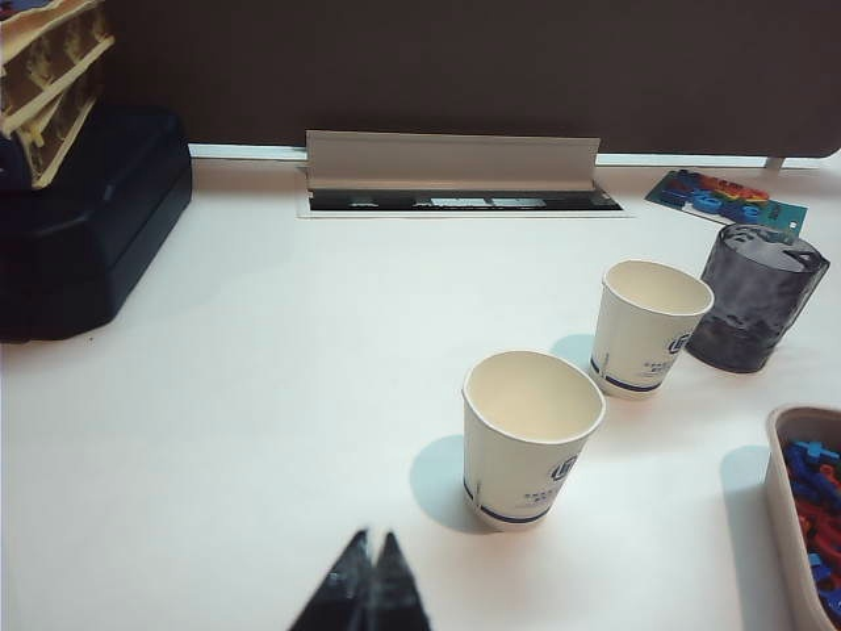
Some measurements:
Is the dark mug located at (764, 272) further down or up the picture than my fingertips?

Up

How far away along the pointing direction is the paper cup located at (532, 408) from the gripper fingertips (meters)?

About 0.222 meters

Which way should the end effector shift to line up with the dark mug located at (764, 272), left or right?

Right

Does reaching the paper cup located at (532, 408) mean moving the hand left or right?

Right

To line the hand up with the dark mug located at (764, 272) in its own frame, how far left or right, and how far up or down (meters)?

Right 0.248 meters, down 0.104 meters

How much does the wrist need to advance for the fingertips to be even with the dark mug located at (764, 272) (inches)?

About 13.2 inches

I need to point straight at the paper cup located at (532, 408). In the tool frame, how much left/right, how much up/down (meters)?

Right 0.068 meters, down 0.142 meters

